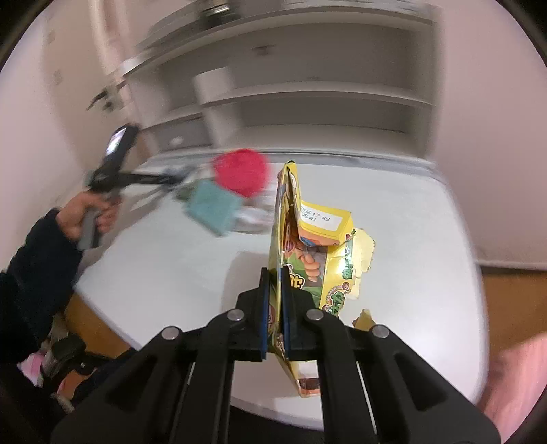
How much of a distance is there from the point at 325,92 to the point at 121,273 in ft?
1.487

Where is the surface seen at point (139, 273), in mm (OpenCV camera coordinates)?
(-191, 70, 248)

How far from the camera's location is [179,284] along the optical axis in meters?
0.230

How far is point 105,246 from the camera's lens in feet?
0.994

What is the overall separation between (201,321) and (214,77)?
511 millimetres

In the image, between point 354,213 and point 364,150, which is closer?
point 354,213

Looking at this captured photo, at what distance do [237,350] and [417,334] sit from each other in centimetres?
18.1

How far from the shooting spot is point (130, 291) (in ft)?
0.751

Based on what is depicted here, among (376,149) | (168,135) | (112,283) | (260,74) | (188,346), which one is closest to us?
(188,346)

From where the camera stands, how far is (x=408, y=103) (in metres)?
0.271

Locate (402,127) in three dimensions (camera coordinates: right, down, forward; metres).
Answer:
(0.326, -0.247, 0.421)

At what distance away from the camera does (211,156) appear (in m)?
0.463

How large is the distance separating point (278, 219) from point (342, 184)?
222 millimetres

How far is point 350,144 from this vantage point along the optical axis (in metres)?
0.400

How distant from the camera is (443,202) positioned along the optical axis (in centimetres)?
25.1

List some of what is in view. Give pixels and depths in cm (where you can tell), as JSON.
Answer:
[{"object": "torn yellow carton", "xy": [324, 225]}, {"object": "red lid", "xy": [239, 171], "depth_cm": 28.9}, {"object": "table", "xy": [410, 239], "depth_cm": 22.1}]

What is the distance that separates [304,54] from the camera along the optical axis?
0.370 m

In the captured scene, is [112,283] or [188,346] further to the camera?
[112,283]
